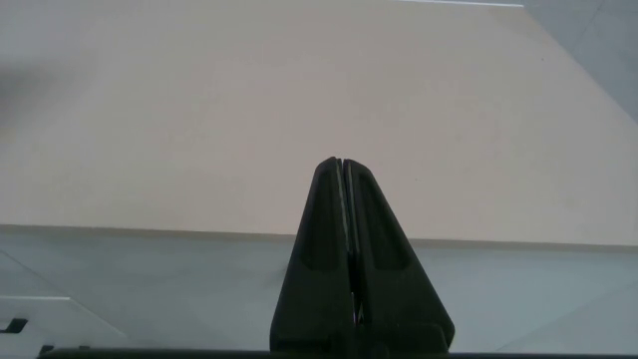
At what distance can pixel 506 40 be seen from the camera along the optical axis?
22.73 inches

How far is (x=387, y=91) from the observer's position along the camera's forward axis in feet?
1.491

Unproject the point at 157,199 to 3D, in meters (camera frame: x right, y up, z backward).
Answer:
(-0.155, -0.020, -0.314)

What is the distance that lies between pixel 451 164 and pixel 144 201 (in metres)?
0.326

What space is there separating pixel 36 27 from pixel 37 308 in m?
0.447

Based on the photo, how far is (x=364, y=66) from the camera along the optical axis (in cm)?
49.3

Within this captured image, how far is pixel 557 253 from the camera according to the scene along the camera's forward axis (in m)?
0.329

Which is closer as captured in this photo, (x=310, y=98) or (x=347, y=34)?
(x=310, y=98)

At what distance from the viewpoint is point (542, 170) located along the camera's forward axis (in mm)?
374

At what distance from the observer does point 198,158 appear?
35.2 cm

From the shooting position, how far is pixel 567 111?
44.4 centimetres

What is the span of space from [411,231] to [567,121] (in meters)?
0.299

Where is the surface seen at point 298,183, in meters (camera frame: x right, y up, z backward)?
(-0.020, -0.005, -0.338)

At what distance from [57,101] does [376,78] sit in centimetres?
41.3

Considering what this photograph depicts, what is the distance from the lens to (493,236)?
31.7cm

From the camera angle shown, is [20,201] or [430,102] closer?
[20,201]

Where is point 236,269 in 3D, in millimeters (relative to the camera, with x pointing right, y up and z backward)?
(-93, -103, -374)

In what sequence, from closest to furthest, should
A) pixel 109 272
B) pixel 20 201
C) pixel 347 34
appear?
pixel 20 201 → pixel 109 272 → pixel 347 34

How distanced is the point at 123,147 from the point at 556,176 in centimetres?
48.5

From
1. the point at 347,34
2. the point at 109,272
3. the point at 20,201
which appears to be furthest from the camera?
the point at 347,34

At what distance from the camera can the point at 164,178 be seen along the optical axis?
0.331 metres

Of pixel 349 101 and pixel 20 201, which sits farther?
pixel 349 101

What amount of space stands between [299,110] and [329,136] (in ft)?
0.194
